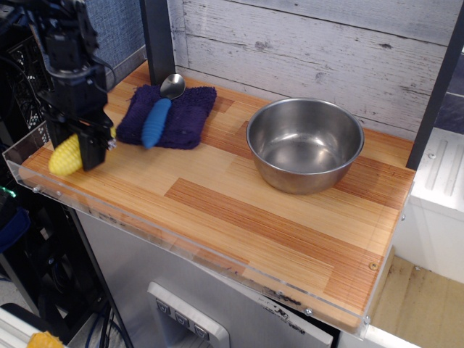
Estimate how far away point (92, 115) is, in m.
0.447
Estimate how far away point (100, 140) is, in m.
0.452
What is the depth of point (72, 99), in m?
0.436
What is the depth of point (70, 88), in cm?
42.9
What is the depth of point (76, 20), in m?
0.437
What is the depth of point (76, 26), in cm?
42.4
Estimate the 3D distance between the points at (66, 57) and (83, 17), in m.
0.042
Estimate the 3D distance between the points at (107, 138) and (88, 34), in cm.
10.1
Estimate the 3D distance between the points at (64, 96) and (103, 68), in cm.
4.8
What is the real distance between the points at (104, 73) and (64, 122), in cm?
6.9
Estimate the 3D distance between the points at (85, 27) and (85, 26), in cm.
0.1
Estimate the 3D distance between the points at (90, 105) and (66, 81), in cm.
3.8
